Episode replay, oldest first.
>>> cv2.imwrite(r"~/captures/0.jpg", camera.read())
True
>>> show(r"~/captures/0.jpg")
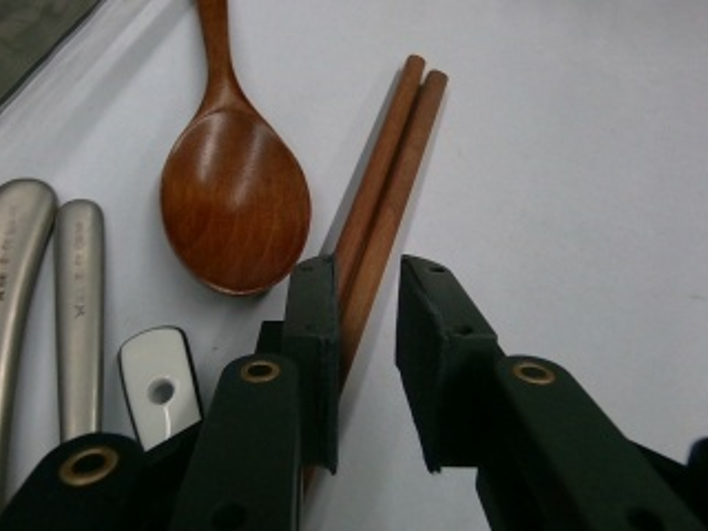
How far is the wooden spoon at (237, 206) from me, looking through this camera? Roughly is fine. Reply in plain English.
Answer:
Around 13 cm.
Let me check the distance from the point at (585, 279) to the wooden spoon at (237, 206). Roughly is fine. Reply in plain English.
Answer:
They're about 11 cm apart.
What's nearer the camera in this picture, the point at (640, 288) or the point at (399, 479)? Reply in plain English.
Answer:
It looks like the point at (399, 479) is nearer.
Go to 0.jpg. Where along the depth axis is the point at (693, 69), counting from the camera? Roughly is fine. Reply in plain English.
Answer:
Its depth is about 21 cm.
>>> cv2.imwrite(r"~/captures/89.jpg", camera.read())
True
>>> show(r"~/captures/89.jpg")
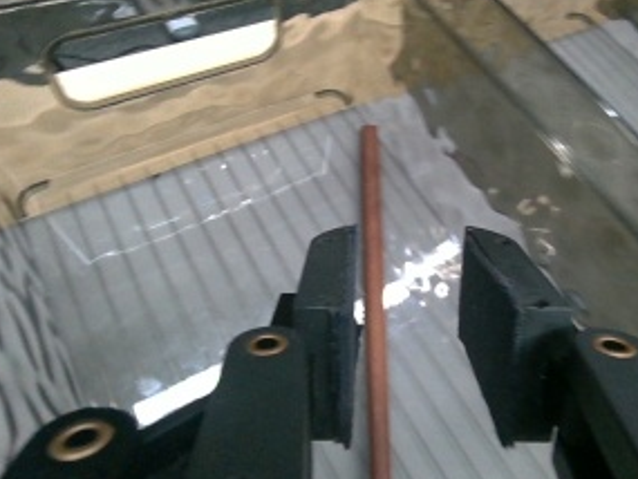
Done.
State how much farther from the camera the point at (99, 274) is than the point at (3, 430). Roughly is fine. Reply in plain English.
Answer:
Approximately 8 cm.
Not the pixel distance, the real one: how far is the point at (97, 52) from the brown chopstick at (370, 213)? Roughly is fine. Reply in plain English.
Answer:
About 11 cm apart.
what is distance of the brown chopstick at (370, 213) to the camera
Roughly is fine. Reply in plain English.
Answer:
20 cm, roughly.
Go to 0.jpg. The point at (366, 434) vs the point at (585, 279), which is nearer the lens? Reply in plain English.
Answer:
Going with the point at (366, 434).
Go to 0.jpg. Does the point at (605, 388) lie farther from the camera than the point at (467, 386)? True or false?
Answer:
true
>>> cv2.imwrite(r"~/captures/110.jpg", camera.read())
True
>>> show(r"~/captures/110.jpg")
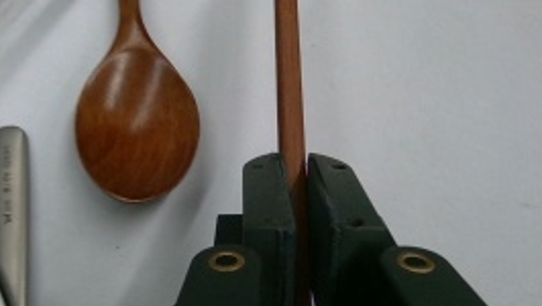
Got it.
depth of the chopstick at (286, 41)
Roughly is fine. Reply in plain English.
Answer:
Close to 11 cm.
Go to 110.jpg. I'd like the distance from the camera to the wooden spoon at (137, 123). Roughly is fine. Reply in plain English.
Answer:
Somewhere near 15 cm.
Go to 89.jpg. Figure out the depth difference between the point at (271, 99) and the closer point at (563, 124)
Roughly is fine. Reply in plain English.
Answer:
Looks like 7 cm.
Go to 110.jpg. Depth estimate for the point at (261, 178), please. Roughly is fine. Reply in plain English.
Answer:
9 cm or so.
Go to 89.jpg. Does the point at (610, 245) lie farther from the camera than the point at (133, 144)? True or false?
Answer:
false
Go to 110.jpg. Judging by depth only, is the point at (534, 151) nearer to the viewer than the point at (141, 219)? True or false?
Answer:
false
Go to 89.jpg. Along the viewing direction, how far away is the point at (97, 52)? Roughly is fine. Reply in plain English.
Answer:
It's about 17 cm away.
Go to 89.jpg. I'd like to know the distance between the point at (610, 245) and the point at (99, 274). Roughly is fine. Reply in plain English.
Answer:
approx 17 cm
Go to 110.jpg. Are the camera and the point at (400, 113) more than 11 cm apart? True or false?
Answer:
true
